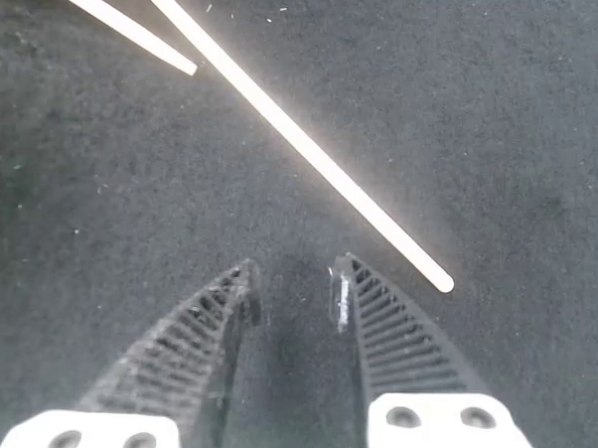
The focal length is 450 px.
How far back from pixel (228, 428) is pixel (203, 20) along the optical axis?

around 0.024 m

Pixel (64, 148) is it farther from camera than pixel (520, 79)?

nope

Is the separation between pixel (76, 77) and the camera under 0.07 m?

nope

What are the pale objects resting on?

A dark, speckled surface

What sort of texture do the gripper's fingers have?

The dark fingers have a row of ridges or ribs running along them.

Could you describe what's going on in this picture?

A pair of dark, ribbed gripper fingers with white mounts reaches in from the bottom of the view. Beyond them, two thin, pale sticks lie on a dark surface scattered with small light specks. The gripper is open and isn't holding anything.

Estimate the distance from the camera to the single chopstick near (304, 144).

around 0.160 m

